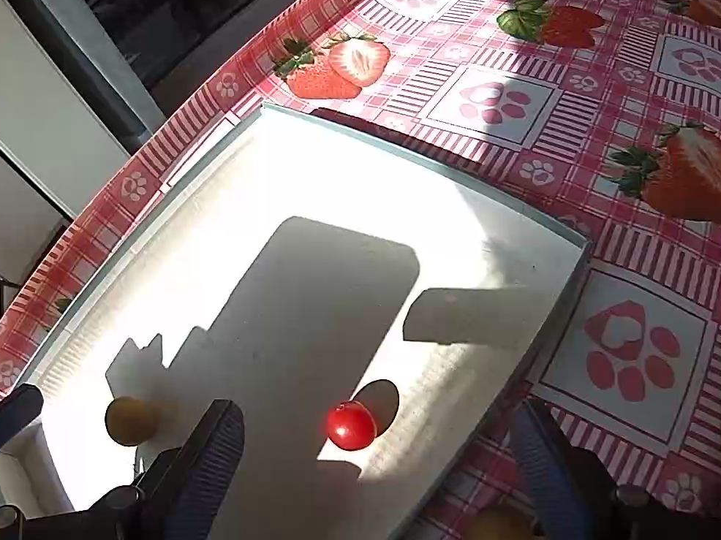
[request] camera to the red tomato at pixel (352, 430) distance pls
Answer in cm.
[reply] ~16.6 centimeters
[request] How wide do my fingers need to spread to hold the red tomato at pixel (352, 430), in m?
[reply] ~0.019 meters
